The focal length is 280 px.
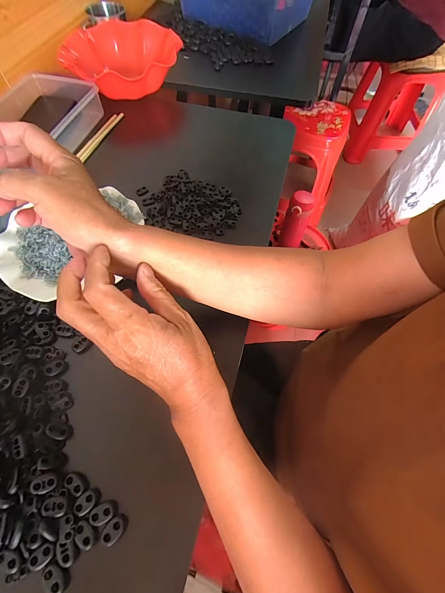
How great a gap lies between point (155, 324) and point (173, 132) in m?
0.468

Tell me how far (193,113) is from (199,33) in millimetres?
344

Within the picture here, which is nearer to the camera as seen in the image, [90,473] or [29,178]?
[29,178]

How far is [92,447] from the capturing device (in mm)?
283

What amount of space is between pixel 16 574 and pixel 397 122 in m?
2.363

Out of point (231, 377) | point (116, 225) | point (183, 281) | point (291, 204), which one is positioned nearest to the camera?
point (116, 225)

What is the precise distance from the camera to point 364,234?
1011 millimetres

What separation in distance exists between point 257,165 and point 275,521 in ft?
1.581

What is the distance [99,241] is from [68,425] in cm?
19.3

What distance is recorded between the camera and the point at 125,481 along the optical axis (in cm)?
26.7

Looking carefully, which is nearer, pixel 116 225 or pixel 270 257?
pixel 116 225

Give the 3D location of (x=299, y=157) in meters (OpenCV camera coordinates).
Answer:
(0.402, -0.727, 1.459)

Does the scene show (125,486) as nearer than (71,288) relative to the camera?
No

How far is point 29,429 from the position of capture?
27.0 centimetres

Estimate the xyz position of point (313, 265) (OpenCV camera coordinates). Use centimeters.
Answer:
(9.1, -3.1, 28.1)

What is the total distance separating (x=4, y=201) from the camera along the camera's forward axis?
0.741 feet

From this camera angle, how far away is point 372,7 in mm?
1084

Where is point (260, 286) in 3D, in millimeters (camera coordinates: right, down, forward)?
(37, -10, 274)

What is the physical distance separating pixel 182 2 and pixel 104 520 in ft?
3.509

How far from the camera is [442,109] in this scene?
27.56 inches

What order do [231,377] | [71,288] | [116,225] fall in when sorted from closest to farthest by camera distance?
1. [71,288]
2. [116,225]
3. [231,377]

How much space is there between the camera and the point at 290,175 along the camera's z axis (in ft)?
5.006

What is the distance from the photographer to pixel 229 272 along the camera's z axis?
0.864 feet
